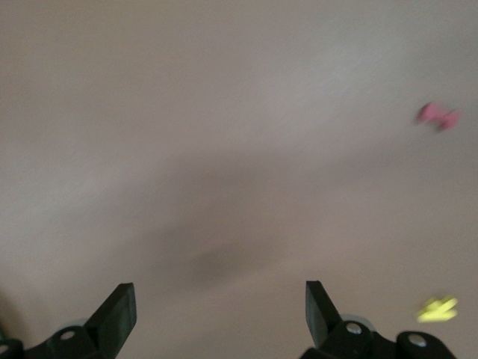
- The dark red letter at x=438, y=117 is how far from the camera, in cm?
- Its depth is about 28.8 centimeters.
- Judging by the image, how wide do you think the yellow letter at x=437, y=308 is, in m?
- About 0.039 meters.
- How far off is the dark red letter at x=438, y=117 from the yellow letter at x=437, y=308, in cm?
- Somewhere around 20.9 centimeters.
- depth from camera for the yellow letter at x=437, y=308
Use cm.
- About 31.9 centimeters.
